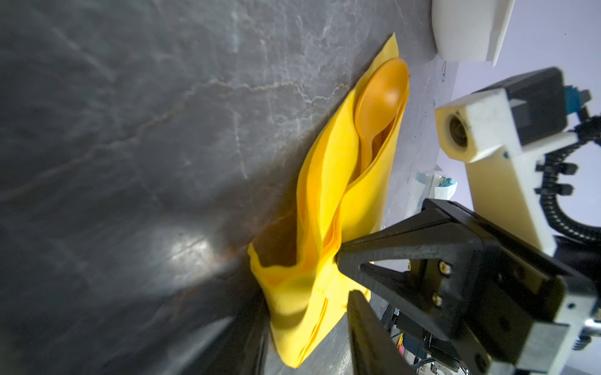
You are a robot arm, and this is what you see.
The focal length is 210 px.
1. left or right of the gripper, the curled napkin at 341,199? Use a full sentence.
For alignment with the curled napkin at 341,199, the direction of travel is right.
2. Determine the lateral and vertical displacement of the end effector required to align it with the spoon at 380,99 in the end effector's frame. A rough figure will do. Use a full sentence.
Pointing the fingers straight at the spoon at 380,99 calls for a shift of 5cm to the right and 7cm up.
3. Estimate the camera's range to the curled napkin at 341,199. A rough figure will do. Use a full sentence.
The curled napkin at 341,199 appears at a camera distance of 13cm.
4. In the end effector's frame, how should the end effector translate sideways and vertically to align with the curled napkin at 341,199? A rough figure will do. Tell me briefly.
Shift 2cm to the right and 2cm up.
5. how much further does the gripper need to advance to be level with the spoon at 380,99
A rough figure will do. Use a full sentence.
To be level with the spoon at 380,99, the gripper must still advance 8cm.
